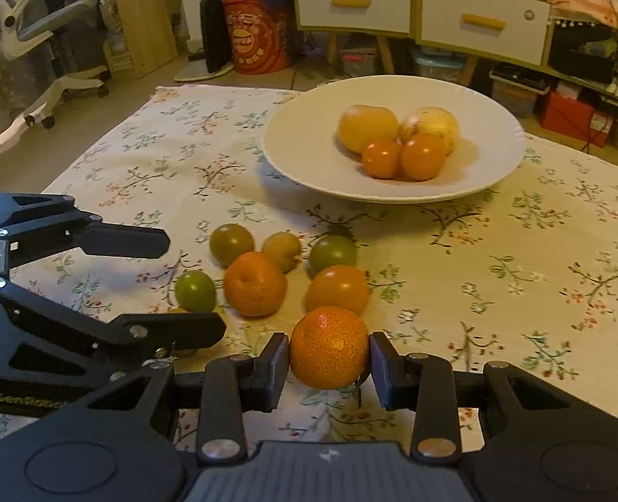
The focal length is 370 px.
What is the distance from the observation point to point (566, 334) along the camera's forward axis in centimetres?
17.8

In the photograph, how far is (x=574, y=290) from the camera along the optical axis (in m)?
0.195

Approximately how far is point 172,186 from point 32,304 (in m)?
0.228

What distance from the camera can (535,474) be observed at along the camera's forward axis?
0.139ft

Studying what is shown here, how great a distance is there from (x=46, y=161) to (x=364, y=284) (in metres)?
1.469

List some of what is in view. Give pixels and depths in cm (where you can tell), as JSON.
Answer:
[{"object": "office chair", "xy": [36, 26]}, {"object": "mandarin", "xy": [330, 348], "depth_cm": 12.8}, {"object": "white plate", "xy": [489, 179], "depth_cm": 20.9}]

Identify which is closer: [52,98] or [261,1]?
[261,1]

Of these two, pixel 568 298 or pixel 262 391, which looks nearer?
pixel 262 391

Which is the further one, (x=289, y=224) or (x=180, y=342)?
(x=289, y=224)

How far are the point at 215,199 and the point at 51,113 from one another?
73.02 inches

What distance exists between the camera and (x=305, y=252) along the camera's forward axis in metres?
0.250

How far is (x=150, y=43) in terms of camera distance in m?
1.476

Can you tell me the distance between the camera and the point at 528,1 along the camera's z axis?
0.660 meters

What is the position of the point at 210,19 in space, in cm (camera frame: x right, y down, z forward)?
(-37.3, -85.0, 111.8)

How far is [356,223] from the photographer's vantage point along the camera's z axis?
0.257 m

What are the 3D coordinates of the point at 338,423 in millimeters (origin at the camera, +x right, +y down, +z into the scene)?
(14, 84, 165)

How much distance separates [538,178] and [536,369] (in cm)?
18.5

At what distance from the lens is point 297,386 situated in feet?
0.604
